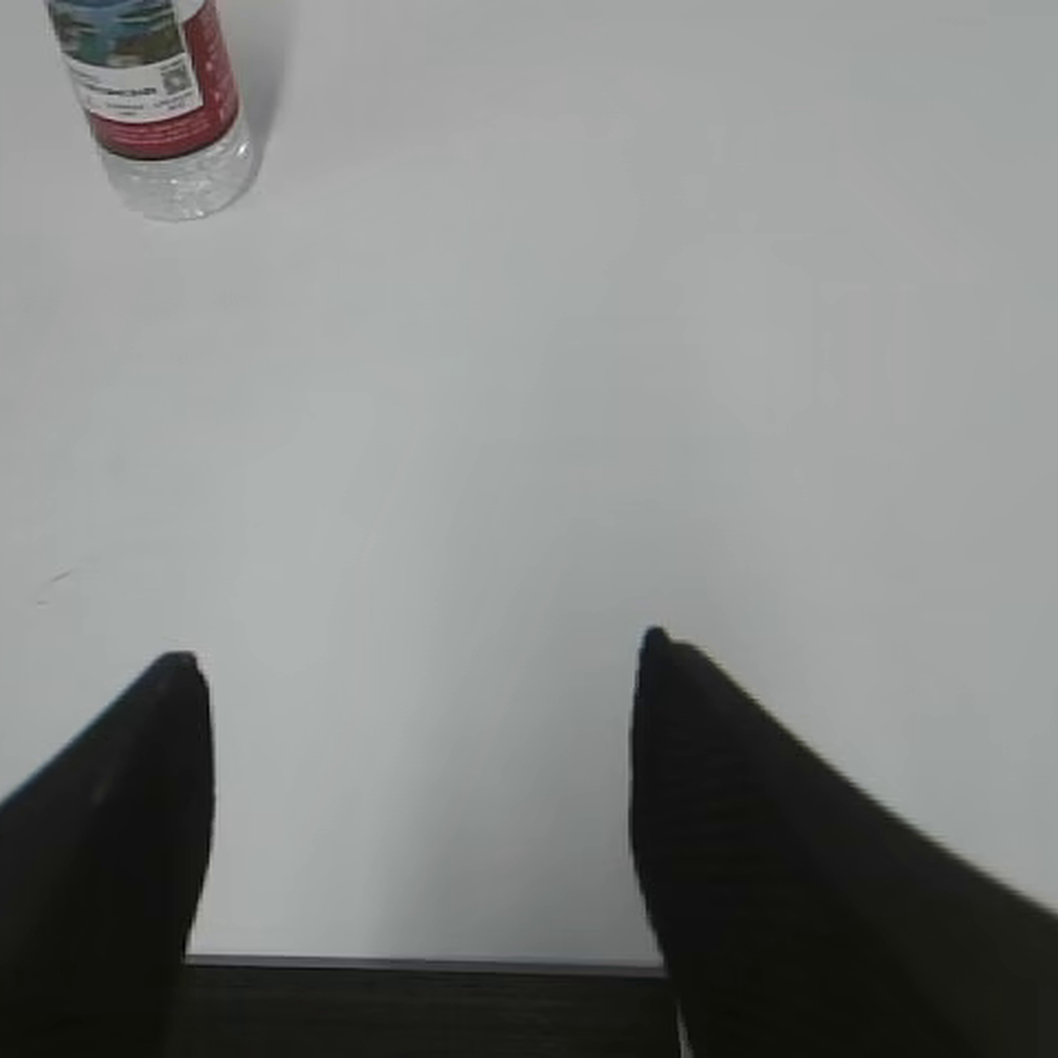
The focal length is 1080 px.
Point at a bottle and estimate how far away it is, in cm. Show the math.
Pixel: (148, 60)
Edges: (89, 118), (234, 80)
Size in pixels = sqrt((234 - 89)**2 + (118 - 80)**2) = 150 px
Actual size ~ 5.9 cm
Distance from the camera = focal length * actual size / size in pixels = 1080 * 5.9 / 150 = 42.5 cm
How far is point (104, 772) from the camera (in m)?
0.091
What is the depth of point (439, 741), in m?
0.332
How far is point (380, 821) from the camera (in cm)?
32.0
